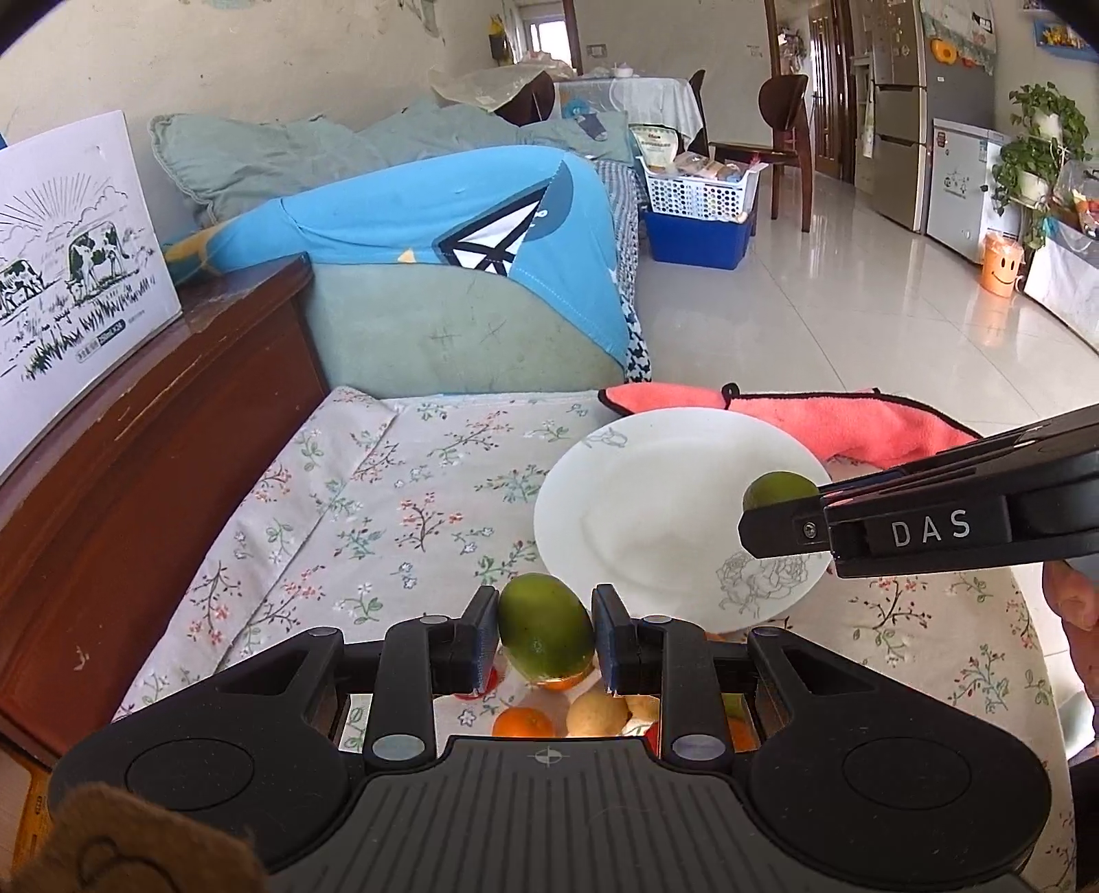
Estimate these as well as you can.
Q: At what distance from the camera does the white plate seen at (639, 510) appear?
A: 34.7 cm.
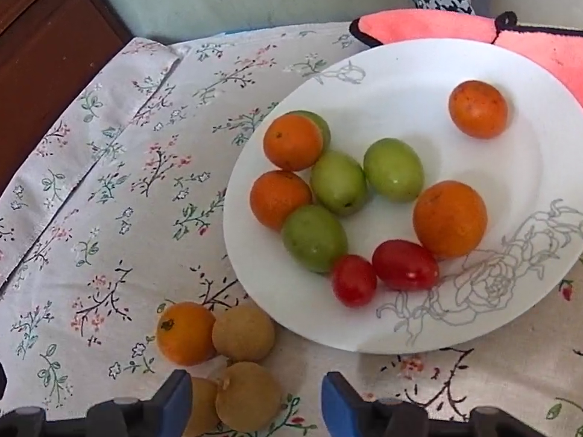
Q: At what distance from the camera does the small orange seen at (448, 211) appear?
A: 16.7 cm.
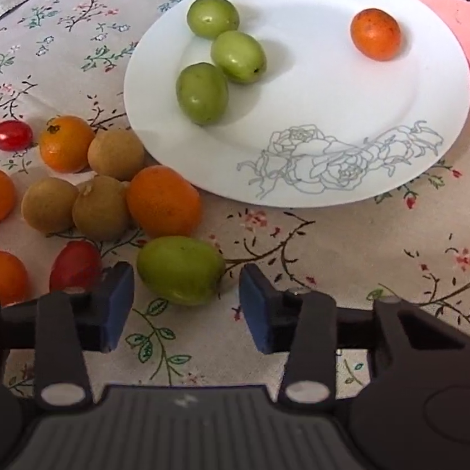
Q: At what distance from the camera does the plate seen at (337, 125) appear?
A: 20.3 cm.
